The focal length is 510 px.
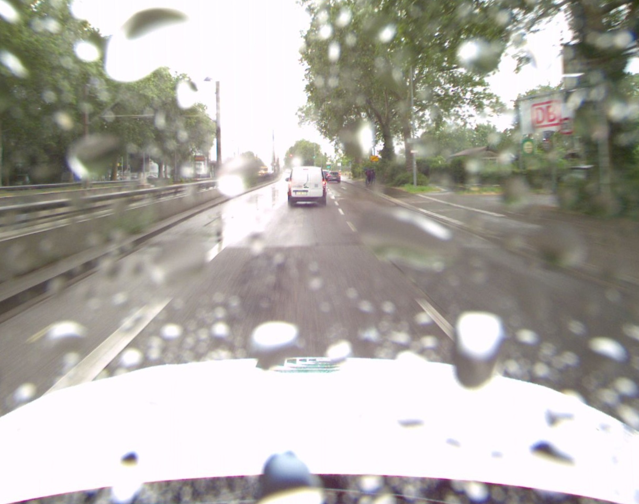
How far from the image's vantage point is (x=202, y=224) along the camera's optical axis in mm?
14428

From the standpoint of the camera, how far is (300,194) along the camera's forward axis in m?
21.9

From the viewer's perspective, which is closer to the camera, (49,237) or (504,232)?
(49,237)

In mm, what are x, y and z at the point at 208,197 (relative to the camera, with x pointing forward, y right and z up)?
(23492, -5316, 2522)

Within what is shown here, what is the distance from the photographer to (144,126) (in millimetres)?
65859

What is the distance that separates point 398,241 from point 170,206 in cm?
804

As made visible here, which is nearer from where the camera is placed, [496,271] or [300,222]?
[496,271]

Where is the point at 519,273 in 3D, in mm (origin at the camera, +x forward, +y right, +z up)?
(7937, 2944, -281)

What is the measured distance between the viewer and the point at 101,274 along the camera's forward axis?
760cm

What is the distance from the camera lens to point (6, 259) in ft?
21.5

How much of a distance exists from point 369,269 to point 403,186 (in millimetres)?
30415

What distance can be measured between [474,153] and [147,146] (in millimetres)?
50171

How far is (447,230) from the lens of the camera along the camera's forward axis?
13.4m

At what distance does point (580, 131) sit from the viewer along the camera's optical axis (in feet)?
53.1

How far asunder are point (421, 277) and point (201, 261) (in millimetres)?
3673

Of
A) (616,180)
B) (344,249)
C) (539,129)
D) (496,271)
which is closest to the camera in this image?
(496,271)

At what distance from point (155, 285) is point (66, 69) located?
42485 millimetres

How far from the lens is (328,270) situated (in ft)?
25.5

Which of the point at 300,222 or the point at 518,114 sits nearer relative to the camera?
the point at 300,222

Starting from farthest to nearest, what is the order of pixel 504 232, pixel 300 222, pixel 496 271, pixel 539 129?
pixel 539 129, pixel 300 222, pixel 504 232, pixel 496 271

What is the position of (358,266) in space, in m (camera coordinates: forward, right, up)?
(7.99, 0.57, -0.19)

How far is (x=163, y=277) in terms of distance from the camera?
24.1ft

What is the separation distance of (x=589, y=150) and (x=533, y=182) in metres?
15.5
